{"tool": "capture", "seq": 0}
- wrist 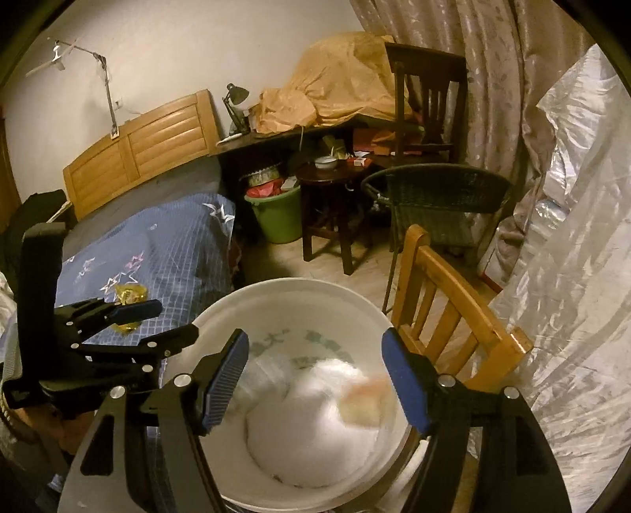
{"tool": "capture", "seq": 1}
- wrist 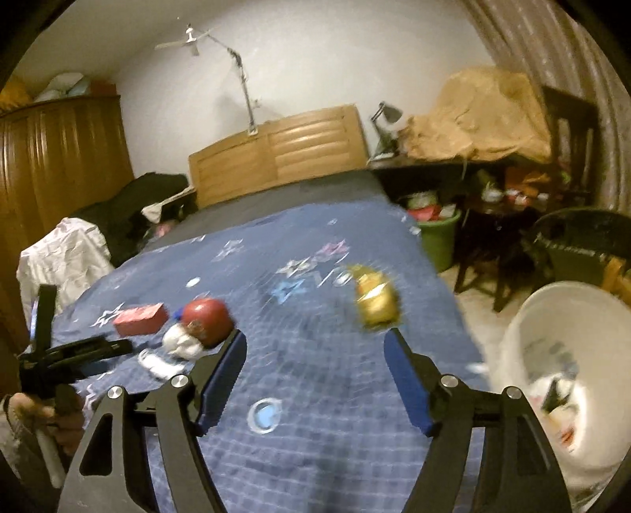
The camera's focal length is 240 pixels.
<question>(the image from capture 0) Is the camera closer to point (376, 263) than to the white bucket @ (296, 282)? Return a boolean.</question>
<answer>false</answer>
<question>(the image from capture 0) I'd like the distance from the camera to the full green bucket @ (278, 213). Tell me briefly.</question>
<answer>Roughly 1243 mm from the viewpoint.</answer>
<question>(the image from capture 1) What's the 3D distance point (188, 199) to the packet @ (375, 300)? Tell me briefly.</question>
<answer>Straight line: 2075 mm.</answer>
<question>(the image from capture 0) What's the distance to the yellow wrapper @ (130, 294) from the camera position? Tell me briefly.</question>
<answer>Around 315 mm.</answer>
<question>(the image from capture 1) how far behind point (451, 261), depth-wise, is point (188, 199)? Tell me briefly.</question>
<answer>About 659 mm.</answer>
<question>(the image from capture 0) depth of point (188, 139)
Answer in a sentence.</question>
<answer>Point (188, 139) sits about 1440 mm away.</answer>
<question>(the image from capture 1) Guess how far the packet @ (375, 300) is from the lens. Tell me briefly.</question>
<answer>About 272 mm.</answer>
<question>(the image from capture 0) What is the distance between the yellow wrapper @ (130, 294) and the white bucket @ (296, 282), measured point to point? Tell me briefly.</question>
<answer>Somewhere around 287 mm.</answer>
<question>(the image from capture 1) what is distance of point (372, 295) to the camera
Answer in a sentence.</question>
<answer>That's 278 mm.</answer>
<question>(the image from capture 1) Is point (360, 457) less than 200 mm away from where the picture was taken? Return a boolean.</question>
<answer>true</answer>
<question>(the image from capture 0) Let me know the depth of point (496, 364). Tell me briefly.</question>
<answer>About 192 mm from the camera.</answer>
